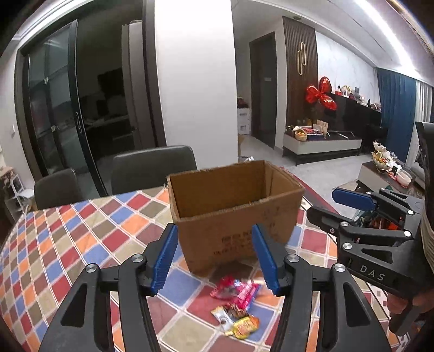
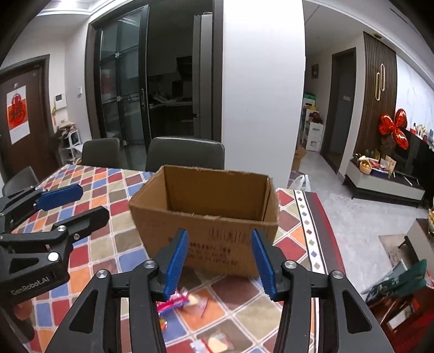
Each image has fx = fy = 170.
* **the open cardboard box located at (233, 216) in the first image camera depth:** 242 mm
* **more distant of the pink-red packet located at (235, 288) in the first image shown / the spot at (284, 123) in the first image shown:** the spot at (284, 123) in the first image shown
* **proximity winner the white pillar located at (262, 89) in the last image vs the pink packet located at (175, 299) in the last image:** the pink packet
